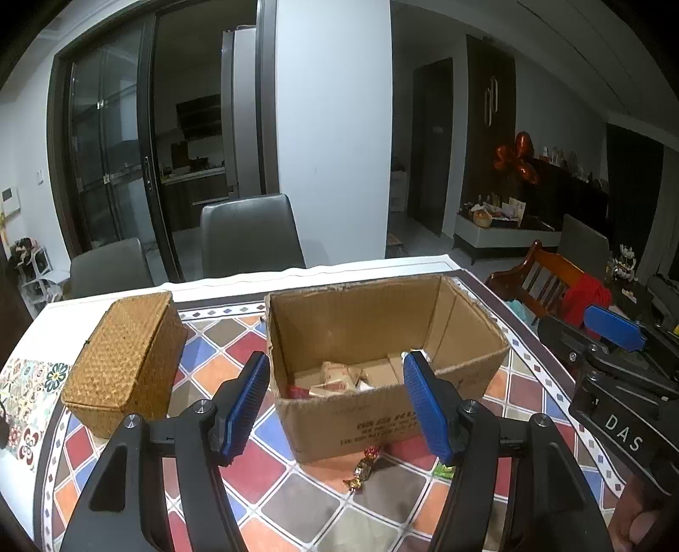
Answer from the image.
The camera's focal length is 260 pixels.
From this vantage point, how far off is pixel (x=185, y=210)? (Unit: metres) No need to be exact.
2.94 m

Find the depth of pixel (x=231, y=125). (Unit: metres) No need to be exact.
1.20 m

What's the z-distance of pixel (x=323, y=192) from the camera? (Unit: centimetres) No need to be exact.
130 cm

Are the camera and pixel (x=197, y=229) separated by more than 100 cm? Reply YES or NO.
YES

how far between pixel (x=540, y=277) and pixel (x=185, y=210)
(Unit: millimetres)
4193 mm

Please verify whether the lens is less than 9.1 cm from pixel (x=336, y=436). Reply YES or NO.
NO

